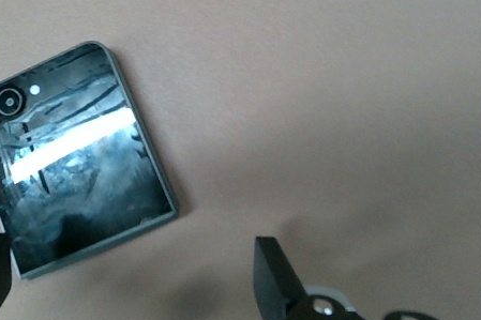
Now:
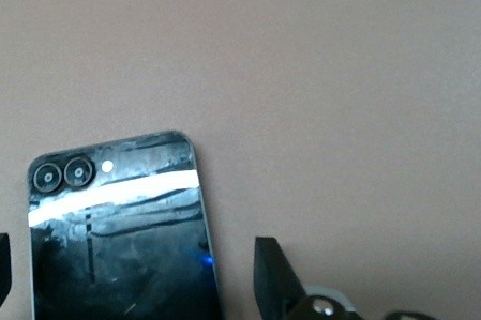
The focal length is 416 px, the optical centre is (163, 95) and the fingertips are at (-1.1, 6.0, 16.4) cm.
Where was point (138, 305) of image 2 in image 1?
[91, 202]
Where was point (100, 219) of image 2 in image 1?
[40, 139]
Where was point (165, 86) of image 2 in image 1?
[75, 1]
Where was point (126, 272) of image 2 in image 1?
[74, 177]
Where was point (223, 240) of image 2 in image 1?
[158, 129]
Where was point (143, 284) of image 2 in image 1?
[91, 183]
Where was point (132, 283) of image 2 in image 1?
[81, 185]
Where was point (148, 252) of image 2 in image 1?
[89, 155]
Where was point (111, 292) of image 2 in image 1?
[66, 197]
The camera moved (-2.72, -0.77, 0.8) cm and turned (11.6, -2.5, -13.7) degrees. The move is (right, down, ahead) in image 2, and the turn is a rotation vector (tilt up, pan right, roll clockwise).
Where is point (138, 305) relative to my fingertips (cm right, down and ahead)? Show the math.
Same point in image 1: (91, 202)
Lens distortion: small
Corrected for the turn = (91, 202) rotated by (-11.6, 2.5, 13.7) degrees = (70, 276)
Shift in x = 70 - 138 = -68 px
Pixels from centre = 70 - 163 = -93 px
Depth = (focal length * move right - pixels from centre * move ahead) / shift = (416 * (-2.72) - (-93) * 0.8) / (-68) = (-1131.52 - (-74.4)) / (-68) = -1057.12 / (-68) = 15.5 cm
Right of the camera = (x - centre x) * depth / focal length = (138 - 163) * 15.5 / 416 = -0.9 cm
Down from the camera = (y - centre y) * depth / focal length = (305 - 95) * 15.5 / 416 = 7.8 cm
From the fingertips = (right, down, depth) - fingertips = (-0.9, 7.8, 15.5) - (-1.1, 6.0, 16.4) = (0.2, 1.8, -0.9) cm
Between the fingers? no
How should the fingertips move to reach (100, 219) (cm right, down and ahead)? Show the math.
Same point in image 1: (40, 139)
Lens distortion: small
Corrected for the turn = (40, 139) rotated by (-11.6, 2.5, 13.7) degrees = (38, 196)
Shift in x = 38 - 100 = -62 px
Pixels from centre = 38 - 163 = -125 px
Depth = (focal length * move right - pixels from centre * move ahead) / shift = (416 * (-2.72) - (-125) * 0.8) / (-62) = (-1131.52 - (-100)) / (-62) = -1031.52 / (-62) = 16.6 cm
Right of the camera = (x - centre x) * depth / focal length = (100 - 163) * 16.6 / 416 = -2.5 cm
Down from the camera = (y - centre y) * depth / focal length = (219 - 95) * 16.6 / 416 = 4.9 cm
From the fingertips = (right, down, depth) - fingertips = (-2.5, 4.9, 16.6) - (-1.1, 6.0, 16.4) = (-1.4, -1.1, 0.2) cm
Between the fingers? yes
